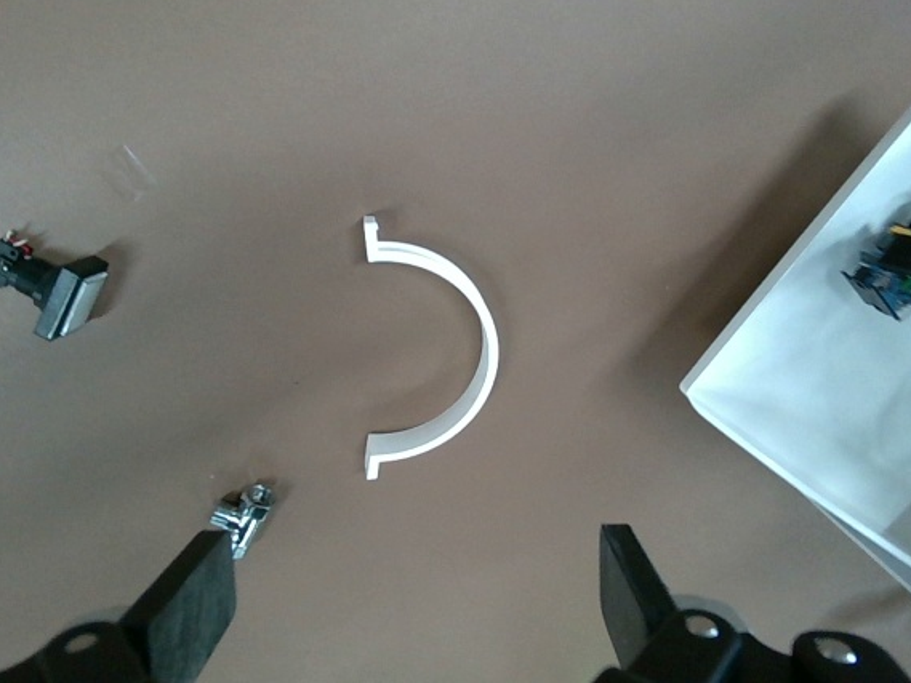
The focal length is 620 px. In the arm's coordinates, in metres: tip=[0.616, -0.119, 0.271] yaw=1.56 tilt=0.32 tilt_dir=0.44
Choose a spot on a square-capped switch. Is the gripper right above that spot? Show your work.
Square-capped switch: pixel (52, 287)
Spot straight below the gripper: (386, 257)
Gap right in the picture: about -0.203 m
Gap up in the picture: about -0.003 m
Picture right, in the arm's axes = (cos(yaw), sin(yaw)) = (cos(1.56), sin(1.56)) = (0.011, 1.000)
Picture up, in the arm's axes = (-sin(yaw), cos(yaw)) = (-1.000, 0.011)
Move = gap right * picture right + gap up * picture up = -0.203 * (0.011, 1.000) + (-0.003) * (-1.000, 0.011) = (0.001, -0.203) m
Goal = tip + move = (0.616, -0.119) + (0.001, -0.203) = (0.617, -0.322) m
Length of the move = sqrt(0.001^2 + (-0.203)^2) = 0.203 m
Lined up (within 0.02 m)? 0.203 >= 0.02, so no
